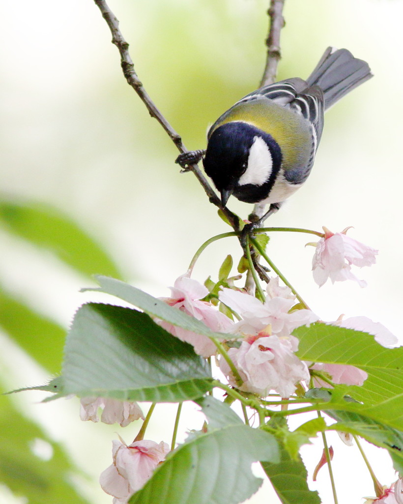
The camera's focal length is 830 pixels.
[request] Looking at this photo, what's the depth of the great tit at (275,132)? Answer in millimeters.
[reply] 383 millimeters.
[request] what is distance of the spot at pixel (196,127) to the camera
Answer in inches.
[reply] 16.8 inches.
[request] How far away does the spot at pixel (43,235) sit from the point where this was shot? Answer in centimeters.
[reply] 30.1 centimeters.
